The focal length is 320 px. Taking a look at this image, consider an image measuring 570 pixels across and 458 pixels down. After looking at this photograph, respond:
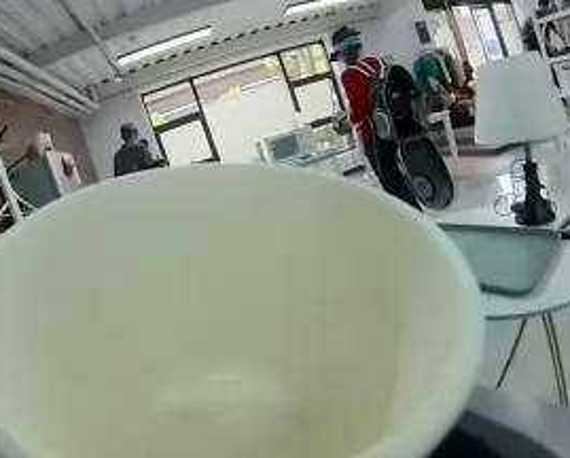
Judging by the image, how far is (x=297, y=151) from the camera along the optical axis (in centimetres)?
262.1

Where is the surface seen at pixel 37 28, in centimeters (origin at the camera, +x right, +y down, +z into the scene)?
(-232.2, -198.3, 218.2)

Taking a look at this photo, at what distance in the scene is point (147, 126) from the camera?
4493 millimetres

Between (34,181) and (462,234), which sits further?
(34,181)

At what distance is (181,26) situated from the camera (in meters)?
3.549

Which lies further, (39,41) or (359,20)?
(359,20)

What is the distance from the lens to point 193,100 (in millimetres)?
4694

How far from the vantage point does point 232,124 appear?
4953 millimetres

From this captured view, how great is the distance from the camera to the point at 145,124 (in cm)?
447.8

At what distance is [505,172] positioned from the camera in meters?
3.089

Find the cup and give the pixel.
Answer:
(208, 336)

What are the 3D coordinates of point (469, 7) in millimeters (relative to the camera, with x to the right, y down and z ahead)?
(3760, -4162, 5229)

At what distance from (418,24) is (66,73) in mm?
6003

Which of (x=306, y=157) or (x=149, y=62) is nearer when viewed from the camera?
(x=306, y=157)

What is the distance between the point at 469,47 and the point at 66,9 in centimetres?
656.3

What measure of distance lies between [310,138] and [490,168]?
2.227 meters

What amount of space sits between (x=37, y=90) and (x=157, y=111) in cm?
201.0

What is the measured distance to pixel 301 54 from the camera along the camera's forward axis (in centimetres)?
501.9
